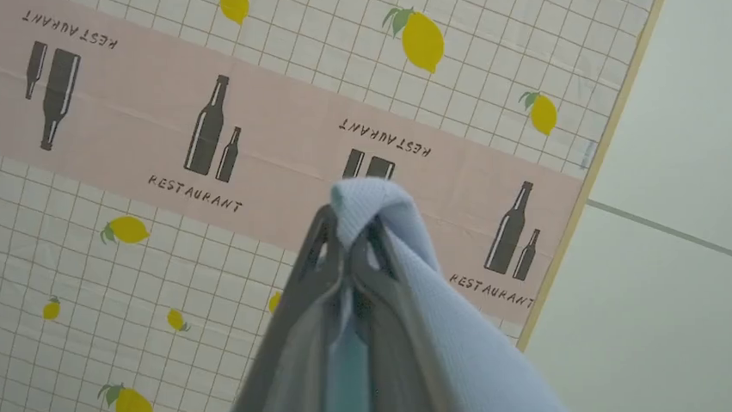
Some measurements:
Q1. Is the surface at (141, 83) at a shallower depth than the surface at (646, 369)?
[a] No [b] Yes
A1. [b]

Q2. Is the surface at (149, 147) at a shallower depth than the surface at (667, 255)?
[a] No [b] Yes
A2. [b]

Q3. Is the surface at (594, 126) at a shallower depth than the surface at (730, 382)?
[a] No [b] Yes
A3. [b]

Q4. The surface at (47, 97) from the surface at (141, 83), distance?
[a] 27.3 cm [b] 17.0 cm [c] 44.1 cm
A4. [b]

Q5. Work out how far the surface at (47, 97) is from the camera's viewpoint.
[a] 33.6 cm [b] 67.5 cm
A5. [b]

